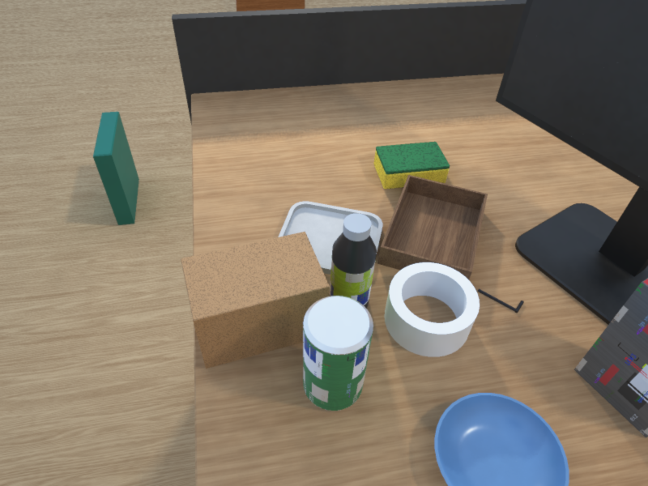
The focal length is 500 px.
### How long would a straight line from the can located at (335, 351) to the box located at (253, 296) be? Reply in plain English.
Around 4.6 inches, point to point.

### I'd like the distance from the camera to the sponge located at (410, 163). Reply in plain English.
The sponge located at (410, 163) sits about 30.9 inches away.

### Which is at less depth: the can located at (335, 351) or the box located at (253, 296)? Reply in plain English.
Going with the can.

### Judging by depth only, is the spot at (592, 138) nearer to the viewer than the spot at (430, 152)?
yes

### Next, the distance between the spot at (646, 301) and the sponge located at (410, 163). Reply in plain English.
roughly 15.7 inches

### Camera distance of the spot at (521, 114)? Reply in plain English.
I'd estimate 27.8 inches.

